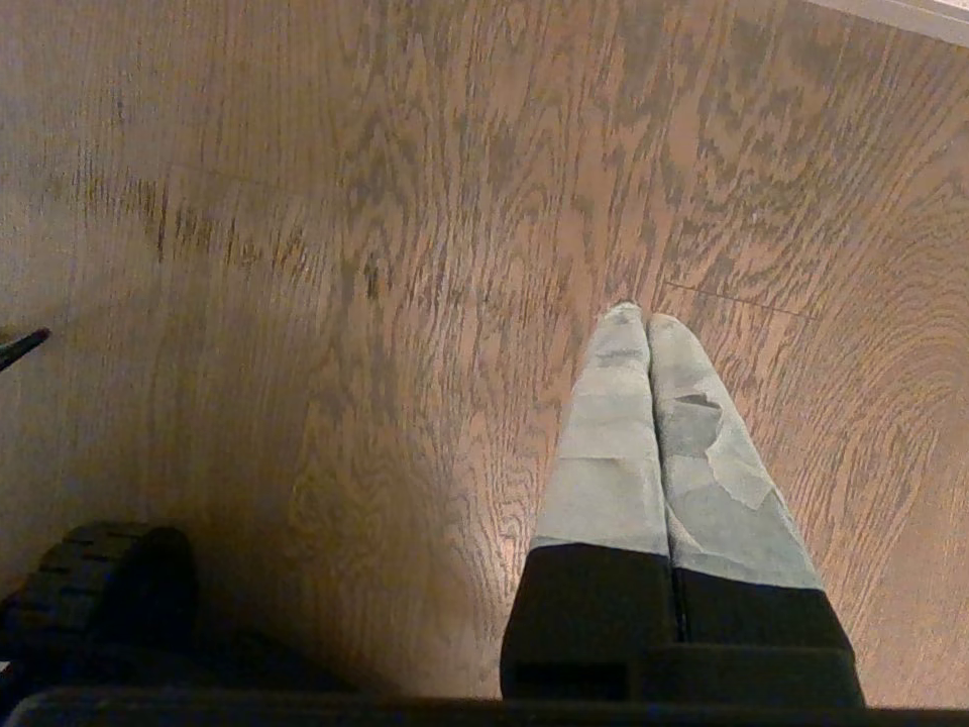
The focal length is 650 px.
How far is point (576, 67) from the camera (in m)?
0.453
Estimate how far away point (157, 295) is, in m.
0.490
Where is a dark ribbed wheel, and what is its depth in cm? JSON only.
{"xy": [109, 592], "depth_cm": 43.0}
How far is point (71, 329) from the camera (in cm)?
49.7
